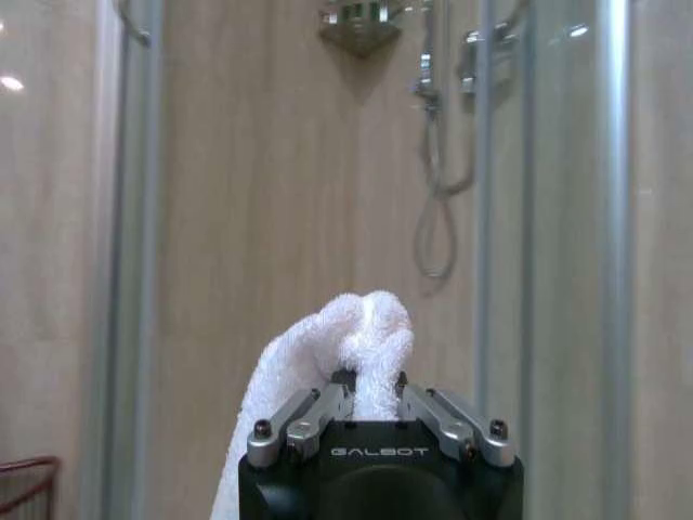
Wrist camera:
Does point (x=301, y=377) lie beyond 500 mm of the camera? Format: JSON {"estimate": false}
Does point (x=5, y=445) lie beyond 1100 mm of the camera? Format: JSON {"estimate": false}
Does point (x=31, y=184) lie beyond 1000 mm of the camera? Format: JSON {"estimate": false}
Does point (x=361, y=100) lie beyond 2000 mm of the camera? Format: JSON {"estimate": false}
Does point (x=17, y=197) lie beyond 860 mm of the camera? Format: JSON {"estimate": false}
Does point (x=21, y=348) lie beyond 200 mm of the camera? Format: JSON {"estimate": true}
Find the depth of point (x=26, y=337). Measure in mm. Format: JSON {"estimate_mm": 538}
